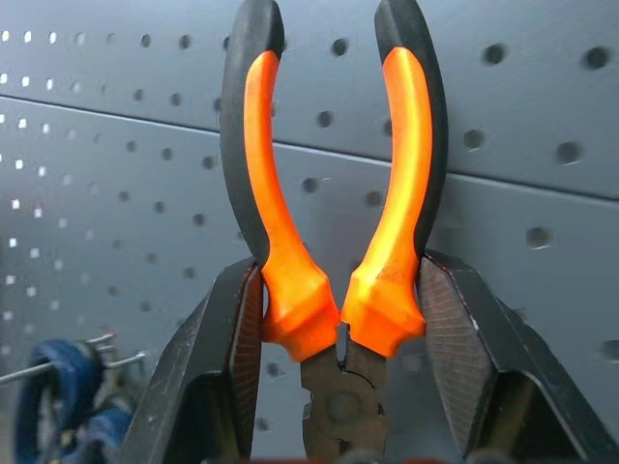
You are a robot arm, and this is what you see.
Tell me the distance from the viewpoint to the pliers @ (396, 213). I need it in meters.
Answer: 0.087 m.
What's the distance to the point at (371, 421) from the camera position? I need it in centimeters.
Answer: 8.8 cm.
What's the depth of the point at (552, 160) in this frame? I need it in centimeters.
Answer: 11.4 cm.
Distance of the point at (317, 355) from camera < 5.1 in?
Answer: Yes.
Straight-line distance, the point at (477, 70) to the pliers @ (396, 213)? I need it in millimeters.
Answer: 67 mm.
